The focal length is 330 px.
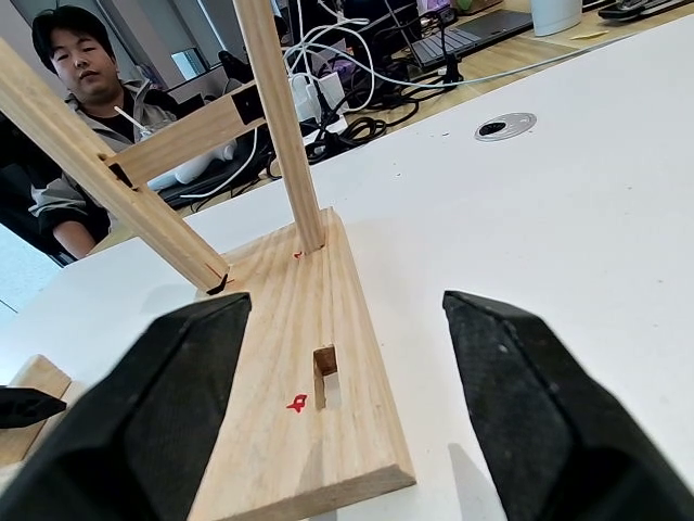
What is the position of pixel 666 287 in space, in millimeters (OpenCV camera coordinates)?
(152, 3, 155)

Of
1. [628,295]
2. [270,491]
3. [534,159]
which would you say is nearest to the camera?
[270,491]

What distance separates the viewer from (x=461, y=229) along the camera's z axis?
0.813ft

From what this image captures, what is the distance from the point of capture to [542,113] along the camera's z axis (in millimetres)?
331

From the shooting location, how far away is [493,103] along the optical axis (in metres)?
0.399

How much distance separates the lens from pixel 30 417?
0.245 m

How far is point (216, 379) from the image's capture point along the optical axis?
0.264 ft

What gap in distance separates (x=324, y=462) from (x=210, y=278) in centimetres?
18.3

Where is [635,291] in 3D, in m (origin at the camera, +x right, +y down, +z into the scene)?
(0.141, 0.006, 0.160)

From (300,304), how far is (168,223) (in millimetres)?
127

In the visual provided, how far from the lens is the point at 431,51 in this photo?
0.726 m

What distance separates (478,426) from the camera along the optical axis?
0.083 meters

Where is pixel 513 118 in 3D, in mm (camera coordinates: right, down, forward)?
(176, -171, 349)

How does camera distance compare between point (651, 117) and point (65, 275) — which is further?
point (65, 275)

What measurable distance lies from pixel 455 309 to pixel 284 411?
4.05 inches

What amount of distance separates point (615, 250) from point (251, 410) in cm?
21.3

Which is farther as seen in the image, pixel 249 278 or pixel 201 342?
pixel 249 278

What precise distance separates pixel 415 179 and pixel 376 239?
96 mm

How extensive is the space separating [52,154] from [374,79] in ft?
2.014

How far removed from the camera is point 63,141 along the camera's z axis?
0.213 meters

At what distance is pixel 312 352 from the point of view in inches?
7.05

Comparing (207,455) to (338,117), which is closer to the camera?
(207,455)

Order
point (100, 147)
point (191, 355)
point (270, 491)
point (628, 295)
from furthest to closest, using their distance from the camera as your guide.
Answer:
point (100, 147) > point (628, 295) > point (270, 491) > point (191, 355)
